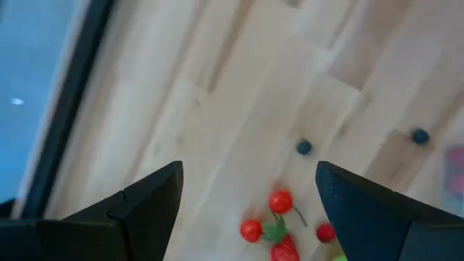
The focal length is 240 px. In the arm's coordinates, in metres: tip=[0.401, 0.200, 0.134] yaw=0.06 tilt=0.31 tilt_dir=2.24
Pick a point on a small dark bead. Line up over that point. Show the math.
Small dark bead: pixel (419, 135)
Spot straight below the gripper: (268, 138)
Error right in the image: about 0.144 m
Error up in the image: about 0.005 m
Image right, in the arm's axes = (cos(yaw), sin(yaw)) = (cos(0.06), sin(0.06)) = (0.998, 0.060)
Image up, in the arm's axes = (-sin(yaw), cos(yaw)) = (-0.060, 0.998)
Move = error right * image right + error up * image up = 0.144 * (0.998, 0.060) + 0.005 * (-0.060, 0.998) = (0.143, 0.014) m
New position = tip + move = (0.401, 0.200) + (0.143, 0.014) = (0.544, 0.214) m
Length of the move = sqrt(0.143^2 + 0.014^2) = 0.144 m
Lined up before the move (within 0.02 m)? 0.144 >= 0.02, so no
